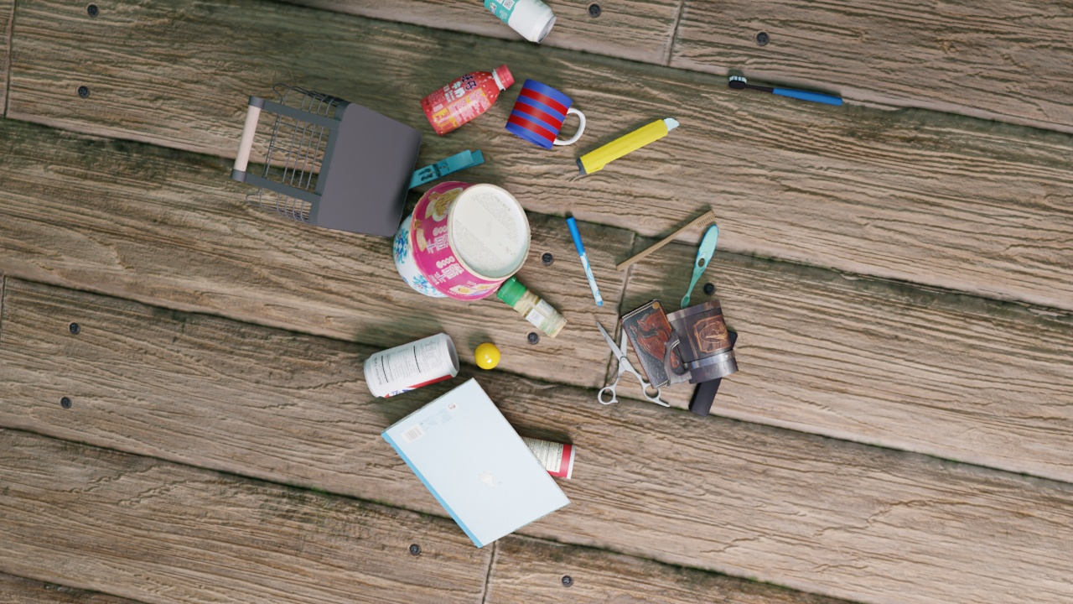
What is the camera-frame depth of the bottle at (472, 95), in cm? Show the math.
Edge pixels: (427, 119), (510, 72)
True size across the line of sight ≈ 14.1 cm
Size in pixels = √((510 − 427)² + (119 − 72)²) = 95 px
Focal length ≈ 770 px
Depth = focal length × true size ÷ size in pixels = 770 × 14.1 ÷ 95 = 114.3 cm
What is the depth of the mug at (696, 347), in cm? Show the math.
Edge pixels: (701, 303), (701, 382)
True size across the line of sight ≈ 11.6 cm
Size in pixels = 382 − 303 = 79 px
Depth = focal length × true size ÷ size in pixels = 770 × 11.6 ÷ 79 = 113.1 cm
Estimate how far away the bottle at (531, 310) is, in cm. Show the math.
Edge pixels: (502, 283), (562, 330)
True size across the line of sight ≈ 11.4 cm
Size in pixels = √((562 − 502)² + (330 − 283)²) = 76 px
Depth = focal length × true size ÷ size in pixels = 770 × 11.4 ÷ 76 = 115.5 cm
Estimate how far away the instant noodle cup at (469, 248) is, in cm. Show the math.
Edge pixels: (409, 241), (530, 241)
True size across the line of sight ≈ 17.3 cm
Size in pixels = 530 − 409 = 121 px
Depth = focal length × true size ÷ size in pixels = 770 × 17.3 ÷ 121 = 110.1 cm
